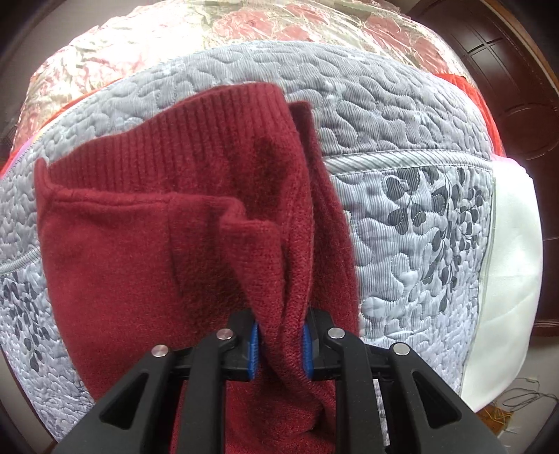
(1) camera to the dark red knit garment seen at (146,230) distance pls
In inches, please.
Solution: About 4.6 inches from the camera.
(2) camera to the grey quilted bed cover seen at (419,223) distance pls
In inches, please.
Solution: About 6.2 inches from the camera.
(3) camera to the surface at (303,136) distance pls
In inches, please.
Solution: About 5.4 inches from the camera.
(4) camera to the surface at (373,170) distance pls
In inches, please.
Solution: About 6.0 inches from the camera.
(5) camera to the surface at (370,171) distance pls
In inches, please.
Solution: About 6.0 inches from the camera.
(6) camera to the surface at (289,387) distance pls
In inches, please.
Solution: About 3.5 inches from the camera.
